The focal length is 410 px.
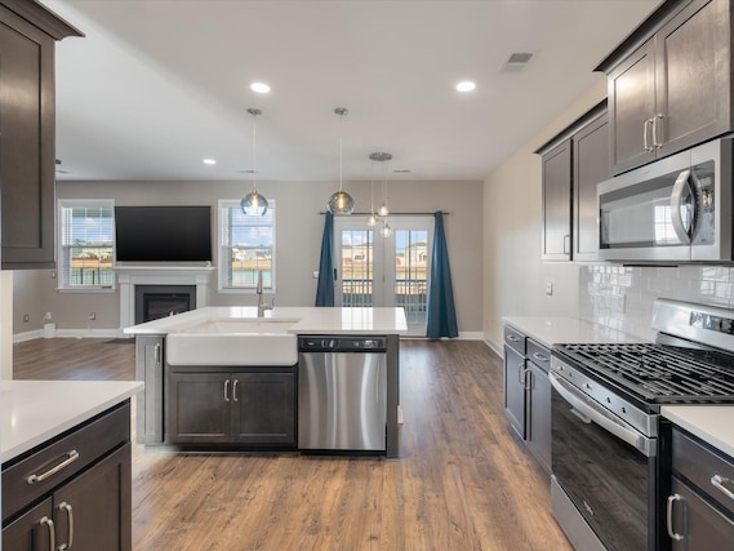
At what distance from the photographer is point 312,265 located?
7.20m

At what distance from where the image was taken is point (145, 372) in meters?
2.91

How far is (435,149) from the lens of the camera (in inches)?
201

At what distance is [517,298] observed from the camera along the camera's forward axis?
5.20 metres

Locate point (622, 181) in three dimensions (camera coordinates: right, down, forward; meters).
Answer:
(1.22, -0.45, 1.91)

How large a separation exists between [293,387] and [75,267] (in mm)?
6662

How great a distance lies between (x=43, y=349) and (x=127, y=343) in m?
1.11

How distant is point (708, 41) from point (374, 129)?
325cm

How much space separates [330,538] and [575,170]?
2.58 m

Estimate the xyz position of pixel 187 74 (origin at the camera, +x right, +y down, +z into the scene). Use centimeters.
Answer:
(-137, -155, 323)

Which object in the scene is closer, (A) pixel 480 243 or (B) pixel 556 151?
(B) pixel 556 151

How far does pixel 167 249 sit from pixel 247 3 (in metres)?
5.75

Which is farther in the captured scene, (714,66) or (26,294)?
(26,294)

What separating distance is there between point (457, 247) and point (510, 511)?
17.0 feet

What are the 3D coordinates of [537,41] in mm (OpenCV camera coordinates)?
(1095, -1499, 2604)

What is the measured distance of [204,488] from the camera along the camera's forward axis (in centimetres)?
254

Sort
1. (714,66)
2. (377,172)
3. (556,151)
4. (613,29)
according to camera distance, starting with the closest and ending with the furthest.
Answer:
(714,66) < (613,29) < (556,151) < (377,172)

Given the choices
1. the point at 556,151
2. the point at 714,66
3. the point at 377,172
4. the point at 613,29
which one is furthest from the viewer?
the point at 377,172

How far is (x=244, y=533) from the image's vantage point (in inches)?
82.9

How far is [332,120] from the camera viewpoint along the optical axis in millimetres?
4138

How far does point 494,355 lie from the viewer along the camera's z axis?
589cm

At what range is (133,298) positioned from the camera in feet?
23.8
